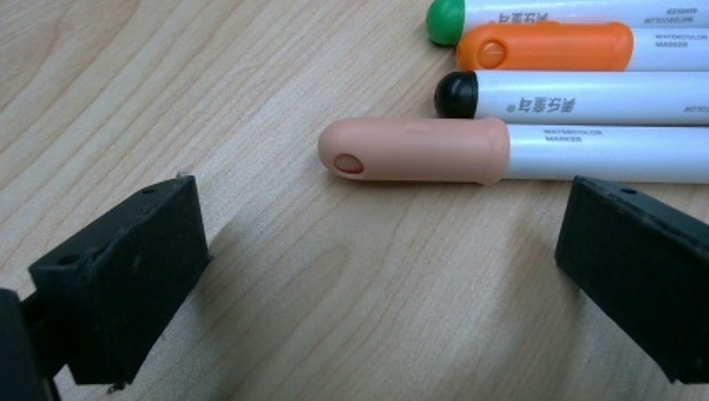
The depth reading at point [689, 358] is 5.8 cm.
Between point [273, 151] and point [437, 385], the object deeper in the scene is point [273, 151].
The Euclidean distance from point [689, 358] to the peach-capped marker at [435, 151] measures 5.9 cm.
